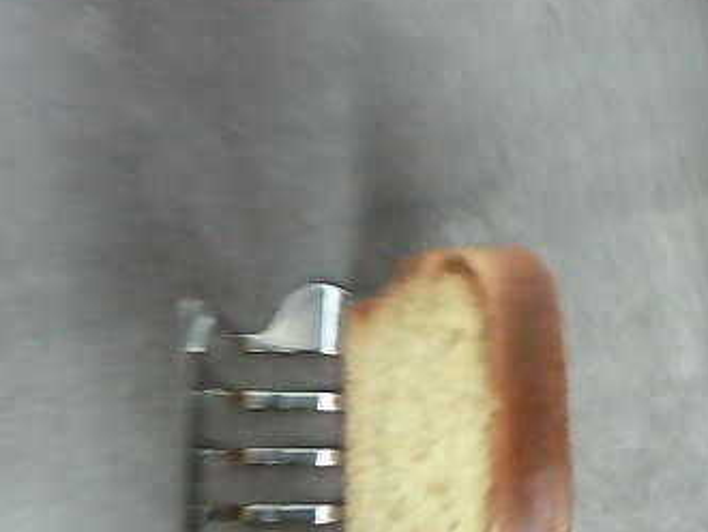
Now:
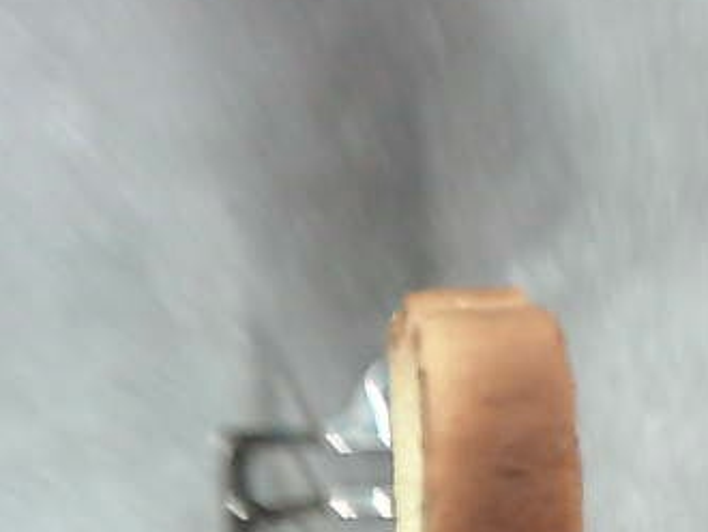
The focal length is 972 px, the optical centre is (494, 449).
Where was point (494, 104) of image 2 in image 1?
[452, 99]
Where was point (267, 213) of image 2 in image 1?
[254, 144]
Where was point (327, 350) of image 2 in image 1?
[288, 264]
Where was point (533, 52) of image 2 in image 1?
[487, 67]
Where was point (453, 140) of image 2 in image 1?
[417, 119]
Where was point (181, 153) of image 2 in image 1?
[189, 82]
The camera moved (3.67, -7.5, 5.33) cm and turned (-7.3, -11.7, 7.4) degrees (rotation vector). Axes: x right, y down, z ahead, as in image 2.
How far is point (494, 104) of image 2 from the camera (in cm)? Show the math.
In image 1: (452, 99)
Lens distortion: small
With the camera's turn undone = (452, 99) rotated by (7.3, 11.7, -7.4) degrees = (598, -56)
Disparity in y = -56 - 104 = -160 px
Pixels from centre = -56 - 449 = -505 px
Depth = (focal length × move down - pixels from centre × move ahead) / disparity = (972 × (-7.5) - (-505) × 5.33) / (-160) = (-7290 - (-2691.65)) / (-160) = -4598.35 / (-160) = 28.7 cm
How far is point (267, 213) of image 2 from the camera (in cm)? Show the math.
In image 1: (254, 144)
Lens distortion: small
With the camera's turn undone = (254, 144) rotated by (7.3, 11.7, -7.4) degrees = (405, 36)
Disparity in y = 36 - 213 = -177 px
Pixels from centre = 36 - 449 = -413 px
Depth = (focal length × move down - pixels from centre × move ahead) / disparity = (972 × (-7.5) - (-413) × 5.33) / (-177) = (-7290 - (-2201.29)) / (-177) = -5088.71 / (-177) = 28.7 cm
